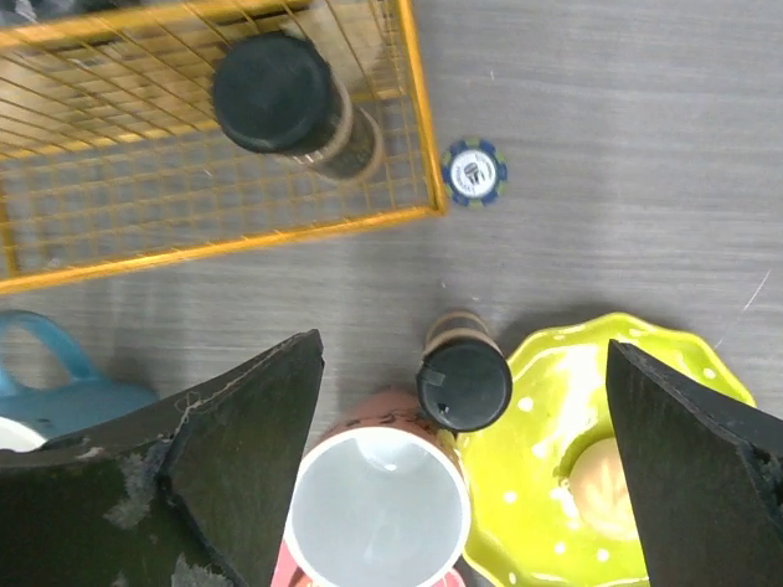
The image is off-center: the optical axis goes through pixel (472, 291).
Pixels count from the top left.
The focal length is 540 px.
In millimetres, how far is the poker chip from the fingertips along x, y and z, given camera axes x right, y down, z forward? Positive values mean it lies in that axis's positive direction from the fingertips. (5, -94, 170)
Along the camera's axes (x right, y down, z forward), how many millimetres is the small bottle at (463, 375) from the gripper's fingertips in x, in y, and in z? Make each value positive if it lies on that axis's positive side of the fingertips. (-1, 19, 79)
